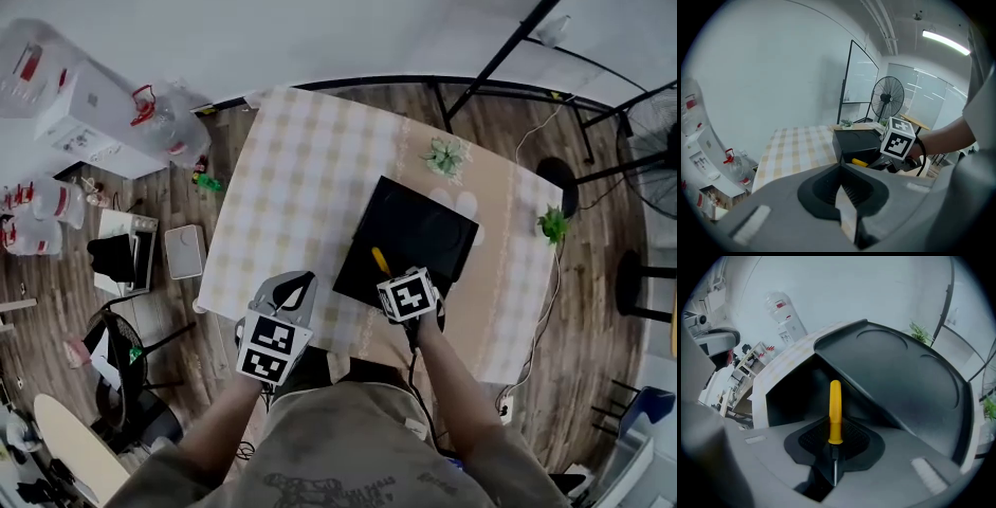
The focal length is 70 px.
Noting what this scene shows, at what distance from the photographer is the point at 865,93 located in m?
1.346

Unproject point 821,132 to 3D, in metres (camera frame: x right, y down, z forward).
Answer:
(-0.107, 0.038, 0.443)

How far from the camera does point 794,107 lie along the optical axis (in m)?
0.811

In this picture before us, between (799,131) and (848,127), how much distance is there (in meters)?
0.305

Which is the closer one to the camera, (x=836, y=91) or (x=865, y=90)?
(x=836, y=91)

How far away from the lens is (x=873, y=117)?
2.749 meters

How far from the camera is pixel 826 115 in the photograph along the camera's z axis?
1.260m

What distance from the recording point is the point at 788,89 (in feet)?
2.198

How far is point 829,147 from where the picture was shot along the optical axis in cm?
34.5

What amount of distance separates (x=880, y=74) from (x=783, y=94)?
2.866 meters

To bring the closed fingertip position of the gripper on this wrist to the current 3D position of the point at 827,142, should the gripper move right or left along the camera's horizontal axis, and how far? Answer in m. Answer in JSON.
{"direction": "left", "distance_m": 0.066}

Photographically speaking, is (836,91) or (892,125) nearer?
(892,125)

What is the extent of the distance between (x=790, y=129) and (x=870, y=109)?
271.9 cm

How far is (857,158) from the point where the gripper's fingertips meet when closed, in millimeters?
178

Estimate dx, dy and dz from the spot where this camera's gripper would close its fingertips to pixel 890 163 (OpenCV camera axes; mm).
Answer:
(129, 45, 53)

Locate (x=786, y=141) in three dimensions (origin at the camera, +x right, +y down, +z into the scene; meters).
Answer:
(-0.268, 0.080, 0.329)

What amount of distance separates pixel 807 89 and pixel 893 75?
8.845 ft

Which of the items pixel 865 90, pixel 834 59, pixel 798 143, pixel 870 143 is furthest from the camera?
pixel 865 90

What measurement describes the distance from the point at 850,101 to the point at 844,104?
38.6 centimetres

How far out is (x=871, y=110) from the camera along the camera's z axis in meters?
2.626

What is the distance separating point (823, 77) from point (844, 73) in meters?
0.440

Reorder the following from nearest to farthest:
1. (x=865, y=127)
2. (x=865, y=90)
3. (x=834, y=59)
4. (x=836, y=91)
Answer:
(x=865, y=127)
(x=834, y=59)
(x=836, y=91)
(x=865, y=90)

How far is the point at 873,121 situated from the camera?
9.090 ft

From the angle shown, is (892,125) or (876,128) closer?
(892,125)

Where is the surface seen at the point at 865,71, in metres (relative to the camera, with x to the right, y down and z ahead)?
(0.441, -0.932, 1.037)

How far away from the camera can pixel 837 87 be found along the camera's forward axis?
116.5 cm

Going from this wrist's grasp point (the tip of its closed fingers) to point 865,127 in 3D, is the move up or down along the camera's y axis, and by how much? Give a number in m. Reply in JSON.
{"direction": "up", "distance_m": 0.047}
